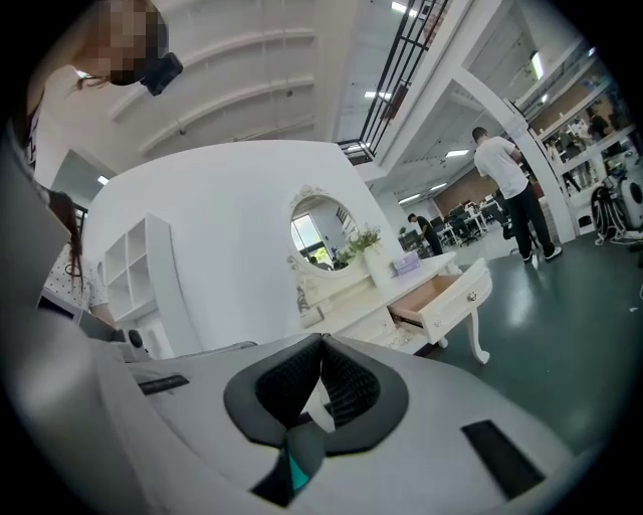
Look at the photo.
[request] Tell me how far into the scene pixel column 359, row 223 sits, measured from the camera. (in meters) Digits only.
[reply] 1.03
[request] Tell me how far into the scene pixel column 269, row 223 sits, measured from the camera. (in meters) Digits only.
[reply] 1.01
[request] Tell me how far into the scene pixel column 404, row 188 sits, measured from the camera. (in meters) Digits only.
[reply] 4.47
[request] Tell me how far into the scene pixel column 239, row 178 sits, measured from the camera. (in meters) Digits only.
[reply] 1.05
[request] Tell me how far into the scene pixel column 428, row 150 sits, measured from the camera. (in meters) Digits only.
[reply] 2.74
[request] Tell me how far into the scene pixel column 436, row 136 sits, measured from the camera. (in meters) Digits only.
[reply] 2.23
[request] Report the depth value at pixel column 405, row 229. (in meters) Digits only.
[reply] 4.03
